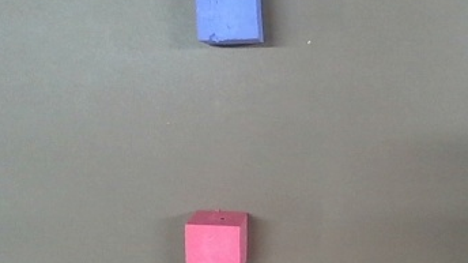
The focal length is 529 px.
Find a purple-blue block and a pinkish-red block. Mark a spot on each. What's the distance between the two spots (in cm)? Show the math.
Purple-blue block: at (229, 12), depth ≈ 52.1 cm
Pinkish-red block: at (216, 244), depth ≈ 56.6 cm
Gap across the image ≈ 23.5 cm
Depth gap = 56.6 - 52.1 = 4.5 cm
Total distance = √(gap across the image² + depth gap²) = √(23.5² + 4.5²) = 23.9 cm
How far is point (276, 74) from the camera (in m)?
0.591
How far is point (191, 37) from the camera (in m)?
0.584
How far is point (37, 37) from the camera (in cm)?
58.6
